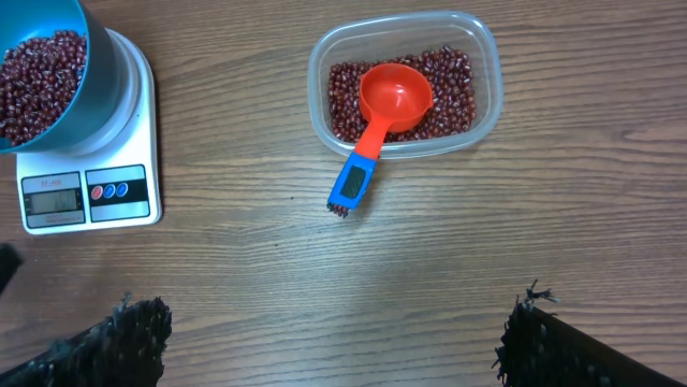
* **greater camera distance (the point at [354, 43], the point at [292, 202]):** The point at [292, 202].
* **greater camera distance (the point at [46, 241], the point at [118, 349]):** The point at [46, 241].
* **greater camera distance (the point at [326, 141], the point at [365, 255]):** The point at [365, 255].
* **line length the point at [381, 177] to the point at [46, 241]:** 38.0 centimetres.
* **camera-to-point at [381, 177] distance:** 35.8 centimetres.
